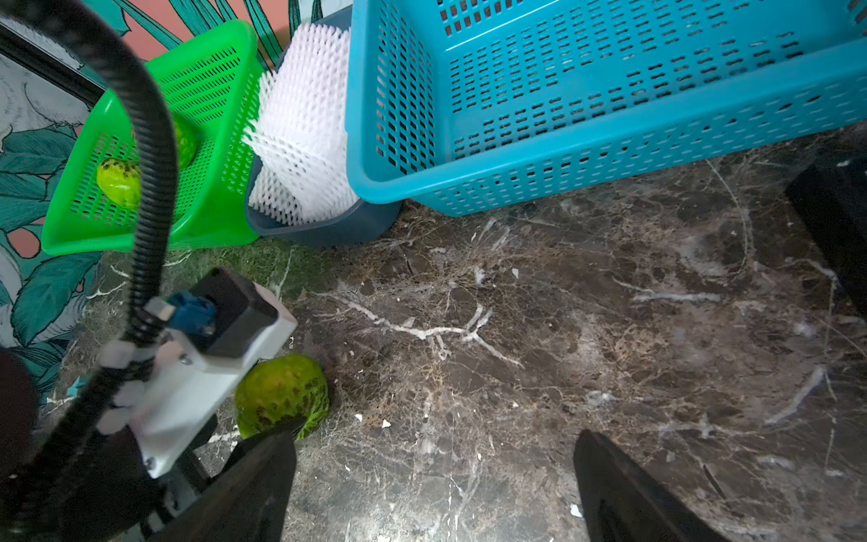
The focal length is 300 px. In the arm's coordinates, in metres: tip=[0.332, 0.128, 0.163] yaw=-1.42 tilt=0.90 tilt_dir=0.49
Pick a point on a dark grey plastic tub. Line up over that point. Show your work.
Dark grey plastic tub: at (323, 232)
Spot straight below the gripper: (508, 424)
Error right in the picture ≈ -0.145 m
Error up in the picture ≈ 0.150 m
Picture right, in the arm's axes = (cos(yaw), sin(yaw)) = (cos(-1.42), sin(-1.42)) = (0.150, -0.989)
Picture up, in the arm's axes = (-sin(yaw), cos(yaw)) = (0.989, 0.150)
Move = error right × picture right + error up × picture up = -0.145 × (0.150, -0.989) + 0.150 × (0.989, 0.150) = (0.127, 0.166) m
New position = tip + move = (0.332, 0.128) + (0.127, 0.166) = (0.459, 0.294) m
Length of the move = √(0.127² + 0.166²) = 0.209 m
Lined up to begin with (within 0.02 m)? 0.209 ≥ 0.02, so no
